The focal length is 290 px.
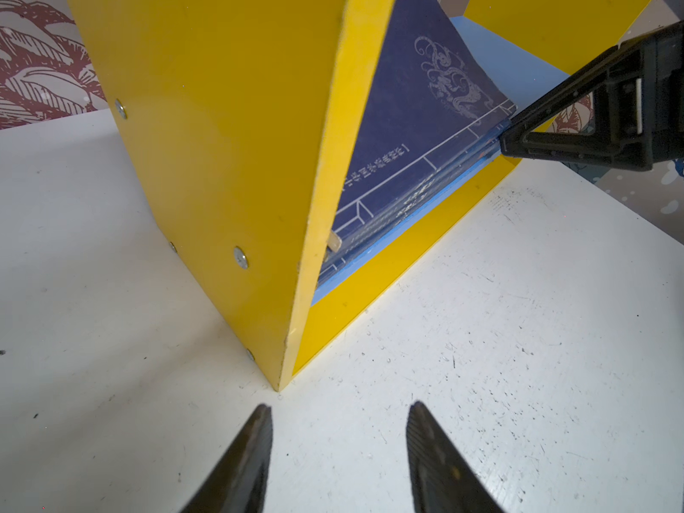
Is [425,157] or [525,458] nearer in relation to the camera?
[425,157]

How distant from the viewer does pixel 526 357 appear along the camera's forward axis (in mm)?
307

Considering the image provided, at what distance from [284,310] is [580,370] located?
0.35 meters

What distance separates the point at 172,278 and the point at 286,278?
0.692 ft

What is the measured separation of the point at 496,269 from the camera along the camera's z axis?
1.205 ft

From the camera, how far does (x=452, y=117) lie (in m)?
0.17

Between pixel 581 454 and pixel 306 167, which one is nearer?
pixel 306 167

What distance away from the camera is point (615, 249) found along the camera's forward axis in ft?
1.46

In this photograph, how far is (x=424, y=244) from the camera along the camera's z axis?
350mm

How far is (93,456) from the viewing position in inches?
7.54

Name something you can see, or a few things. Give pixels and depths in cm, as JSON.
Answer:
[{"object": "white tabletop", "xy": [63, 266], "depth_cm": 25.2}, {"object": "shelf", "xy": [218, 133], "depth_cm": 9.4}]

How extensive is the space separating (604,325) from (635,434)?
0.11m

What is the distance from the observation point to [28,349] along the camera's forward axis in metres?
0.21

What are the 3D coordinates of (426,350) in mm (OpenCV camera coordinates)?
(83, 86, 286)

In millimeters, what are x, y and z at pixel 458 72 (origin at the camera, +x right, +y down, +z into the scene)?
(76, -113, 187)

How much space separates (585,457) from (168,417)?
1.158ft

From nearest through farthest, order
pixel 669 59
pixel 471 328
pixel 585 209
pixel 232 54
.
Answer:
pixel 232 54
pixel 669 59
pixel 471 328
pixel 585 209

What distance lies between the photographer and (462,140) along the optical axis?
163 millimetres
